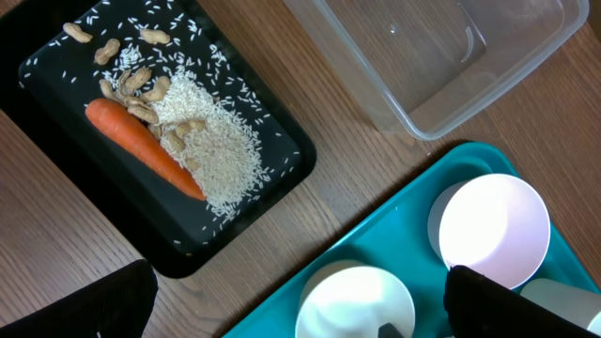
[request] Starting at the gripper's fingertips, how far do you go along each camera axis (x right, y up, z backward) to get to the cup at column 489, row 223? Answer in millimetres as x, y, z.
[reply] (208, -26, -238)
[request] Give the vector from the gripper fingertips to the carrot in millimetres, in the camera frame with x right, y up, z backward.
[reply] (-168, 74, -184)
